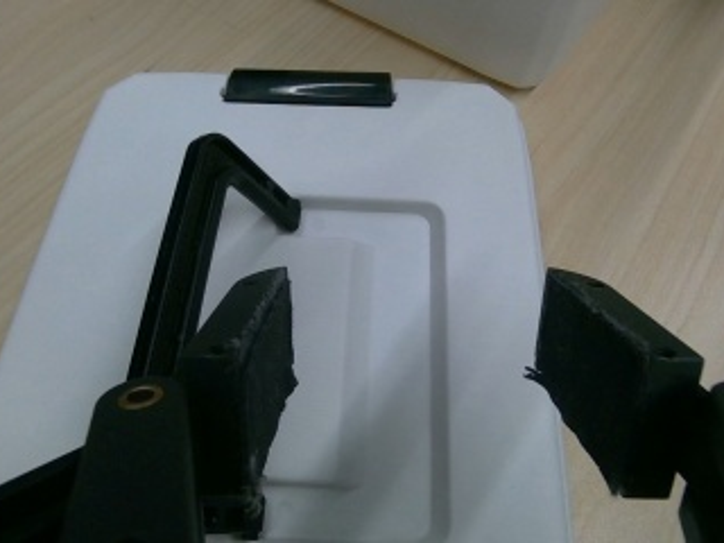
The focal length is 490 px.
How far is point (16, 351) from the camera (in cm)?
15.4
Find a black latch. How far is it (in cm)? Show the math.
Position in the image: (306, 89)
Edge pixels: (227, 85), (392, 89)
Size in pixels = sqrt((392 - 227)**2 + (89 - 85)**2) = 165 px
Real size ~ 6.7 cm
Depth = focal length * real size / size in pixels = 490 * 6.7 / 165 = 19.9 cm
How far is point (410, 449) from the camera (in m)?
0.14
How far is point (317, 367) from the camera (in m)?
0.15
